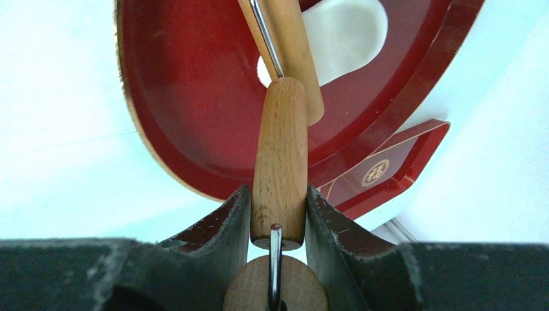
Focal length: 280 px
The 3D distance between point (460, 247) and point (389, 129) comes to three hundred two millimetres.
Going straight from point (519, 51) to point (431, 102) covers one hundred ninety-three millimetres.
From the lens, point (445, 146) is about five hundred forty-seven millimetres away.
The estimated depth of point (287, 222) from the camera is ninety-two millimetres.
